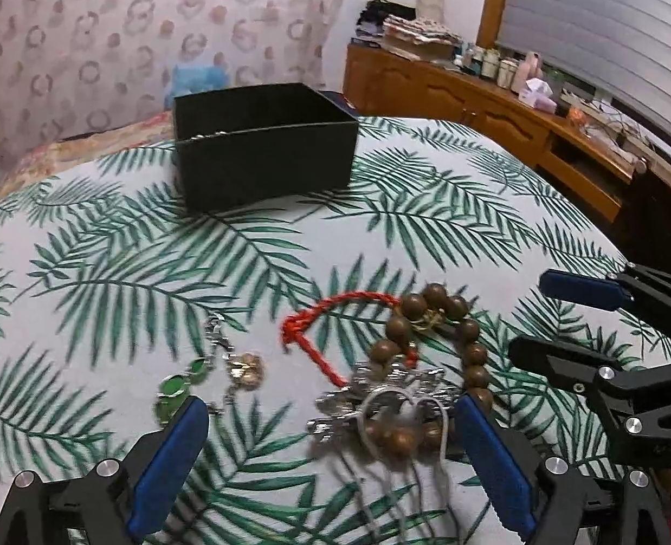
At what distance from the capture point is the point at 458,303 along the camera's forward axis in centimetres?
16.3

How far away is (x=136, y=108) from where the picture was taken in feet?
5.118

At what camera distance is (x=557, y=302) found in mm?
202

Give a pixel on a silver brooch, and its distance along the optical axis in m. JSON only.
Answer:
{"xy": [376, 407], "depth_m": 0.120}

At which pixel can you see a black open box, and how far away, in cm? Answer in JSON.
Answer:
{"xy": [263, 147], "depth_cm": 20.4}

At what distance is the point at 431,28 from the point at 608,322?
1812 millimetres

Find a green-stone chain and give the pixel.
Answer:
(178, 384)

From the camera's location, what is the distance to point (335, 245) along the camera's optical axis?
0.210 metres

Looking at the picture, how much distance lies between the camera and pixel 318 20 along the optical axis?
5.460ft

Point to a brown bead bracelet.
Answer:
(463,349)

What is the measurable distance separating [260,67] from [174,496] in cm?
219.6

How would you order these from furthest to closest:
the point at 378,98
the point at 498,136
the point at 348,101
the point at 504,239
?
the point at 348,101, the point at 378,98, the point at 498,136, the point at 504,239

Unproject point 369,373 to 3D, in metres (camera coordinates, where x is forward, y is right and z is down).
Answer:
(0.125, 0.013, 0.039)

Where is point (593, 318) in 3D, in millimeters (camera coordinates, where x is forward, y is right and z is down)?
(196, 196, 29)

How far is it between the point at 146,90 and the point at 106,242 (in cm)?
195.9

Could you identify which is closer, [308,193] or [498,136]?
[308,193]

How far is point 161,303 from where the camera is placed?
163 mm

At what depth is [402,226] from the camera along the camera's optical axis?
234mm

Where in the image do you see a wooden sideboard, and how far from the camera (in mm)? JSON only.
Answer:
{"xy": [495, 106], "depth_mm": 1151}

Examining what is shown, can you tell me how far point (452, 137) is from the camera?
39.3 cm

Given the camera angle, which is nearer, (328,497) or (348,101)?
(328,497)

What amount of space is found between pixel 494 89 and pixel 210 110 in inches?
56.74

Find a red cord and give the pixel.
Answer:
[295,328]
